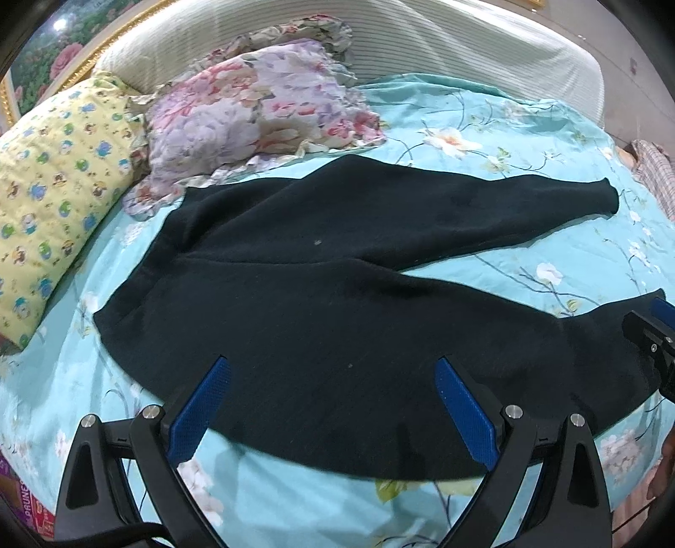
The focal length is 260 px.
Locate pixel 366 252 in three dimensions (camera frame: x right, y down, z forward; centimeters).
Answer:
(3.0, -2.7, 22.3)

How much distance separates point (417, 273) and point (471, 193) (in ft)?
0.49

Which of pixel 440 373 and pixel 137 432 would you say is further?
pixel 440 373

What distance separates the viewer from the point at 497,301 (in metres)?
0.18

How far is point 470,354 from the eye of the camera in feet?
0.55

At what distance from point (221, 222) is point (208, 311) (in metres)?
0.12

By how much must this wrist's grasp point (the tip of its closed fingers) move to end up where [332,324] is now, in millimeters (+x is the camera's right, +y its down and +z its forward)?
(1, -4, 67)

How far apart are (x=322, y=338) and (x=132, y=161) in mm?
480

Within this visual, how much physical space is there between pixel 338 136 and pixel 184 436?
42.4 cm

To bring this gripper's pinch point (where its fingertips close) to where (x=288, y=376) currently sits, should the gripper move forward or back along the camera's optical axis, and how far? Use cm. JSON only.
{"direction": "forward", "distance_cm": 4.6}

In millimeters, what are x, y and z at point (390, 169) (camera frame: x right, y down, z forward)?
(71, -139, 289)

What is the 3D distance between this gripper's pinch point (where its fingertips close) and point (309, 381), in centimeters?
5.6

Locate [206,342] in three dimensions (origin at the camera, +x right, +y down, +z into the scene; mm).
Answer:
(-106, 50, 198)

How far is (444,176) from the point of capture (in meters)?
0.29

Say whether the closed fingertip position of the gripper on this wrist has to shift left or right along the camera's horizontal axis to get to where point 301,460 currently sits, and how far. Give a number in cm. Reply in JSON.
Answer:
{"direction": "left", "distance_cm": 1.9}

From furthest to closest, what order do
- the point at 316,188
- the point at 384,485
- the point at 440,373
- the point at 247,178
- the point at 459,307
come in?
the point at 247,178 > the point at 316,188 > the point at 459,307 > the point at 384,485 > the point at 440,373

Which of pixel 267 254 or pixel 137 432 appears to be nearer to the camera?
pixel 137 432

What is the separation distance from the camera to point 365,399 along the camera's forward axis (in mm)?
161

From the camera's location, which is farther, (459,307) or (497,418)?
(459,307)

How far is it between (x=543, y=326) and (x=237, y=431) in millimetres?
258

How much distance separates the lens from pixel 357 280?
210 millimetres

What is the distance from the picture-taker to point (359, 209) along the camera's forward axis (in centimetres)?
26.7

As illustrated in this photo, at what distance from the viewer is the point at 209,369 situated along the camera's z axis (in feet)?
0.31

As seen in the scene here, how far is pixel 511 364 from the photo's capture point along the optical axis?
0.16m

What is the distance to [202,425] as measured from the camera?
7.9 centimetres

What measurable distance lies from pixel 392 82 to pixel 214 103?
1.087 ft

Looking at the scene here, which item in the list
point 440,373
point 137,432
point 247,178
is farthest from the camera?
point 247,178
